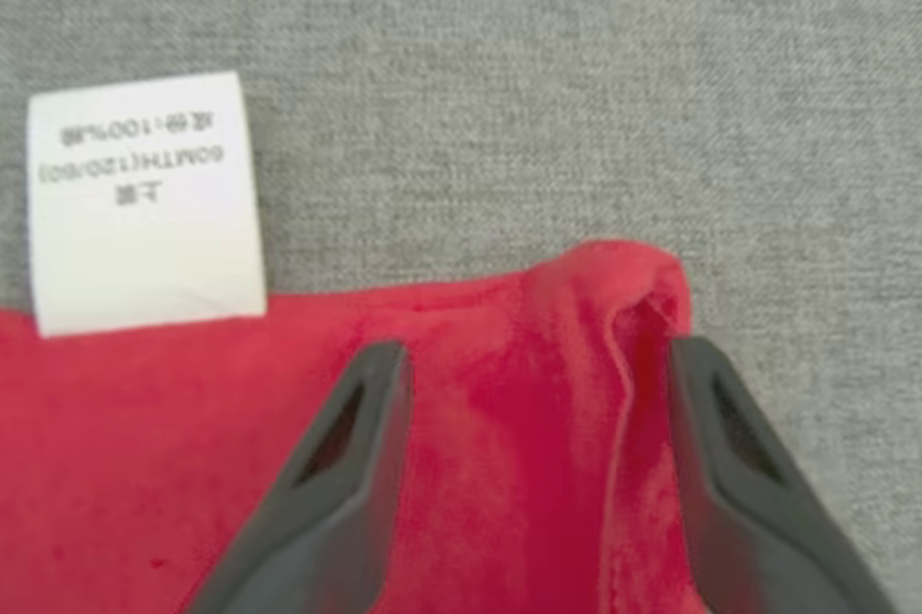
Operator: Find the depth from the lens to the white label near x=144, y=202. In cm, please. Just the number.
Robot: 10.7
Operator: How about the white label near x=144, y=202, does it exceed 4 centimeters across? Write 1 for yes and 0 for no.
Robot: 0
